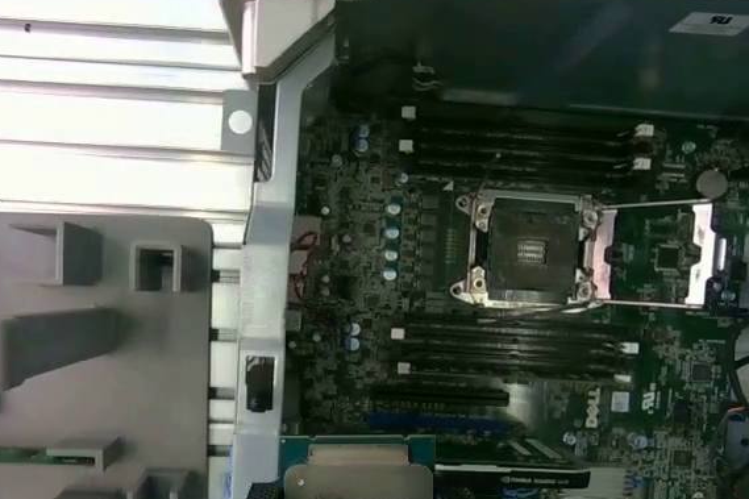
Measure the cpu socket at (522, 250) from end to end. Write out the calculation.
True size ≈ 8.0 cm
Endpoints: (469, 247), (591, 254)
Size in pixels = √((591 − 469)² + (254 − 247)²) = 122 px
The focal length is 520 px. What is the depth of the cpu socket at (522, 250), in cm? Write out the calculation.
Distance = focal length × true size / size in pixels = 520 × 8.0 / 122 = 34.1 cm
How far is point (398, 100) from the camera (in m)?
0.334
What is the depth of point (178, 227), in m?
0.344
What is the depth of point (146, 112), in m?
0.345
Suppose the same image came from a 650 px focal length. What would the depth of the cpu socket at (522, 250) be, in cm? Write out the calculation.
Distance = focal length × true size / size in pixels = 650 × 8.0 / 122 = 42.6 cm
